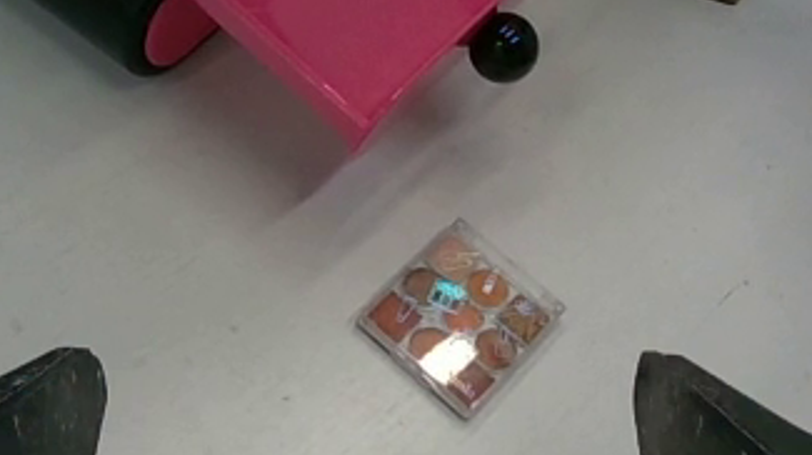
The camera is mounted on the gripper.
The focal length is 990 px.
**Question:** Determine how far the end effector tips are from the round black knob seen at <503, 48>. (in inches)
**Answer:** 11.5in

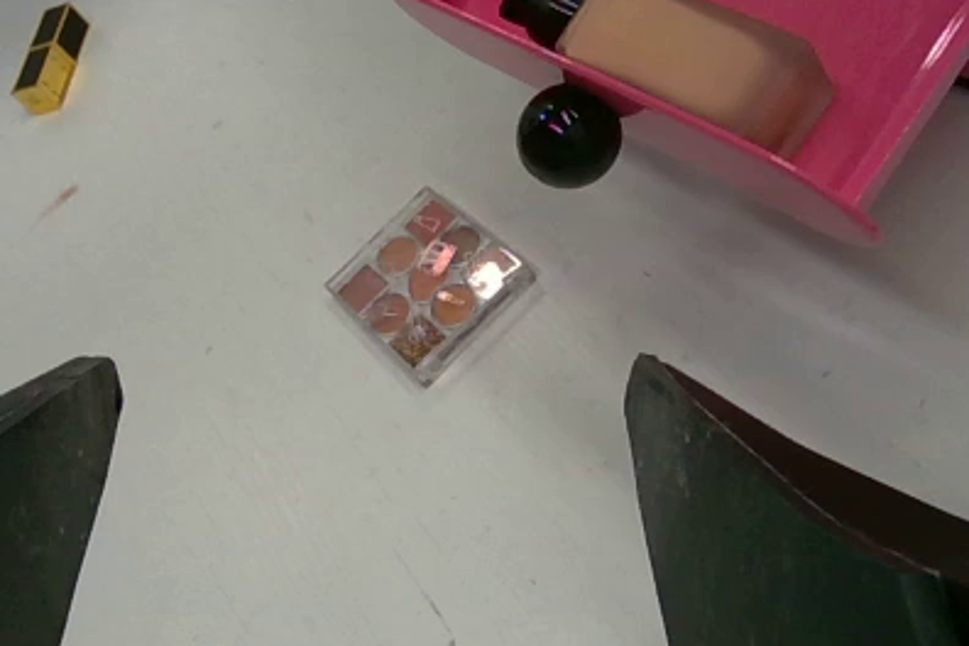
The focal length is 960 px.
**Question:** Determine how far the end effector tips are from the black cap seen at <539, 3>. (in inches)
**Answer:** 7.1in

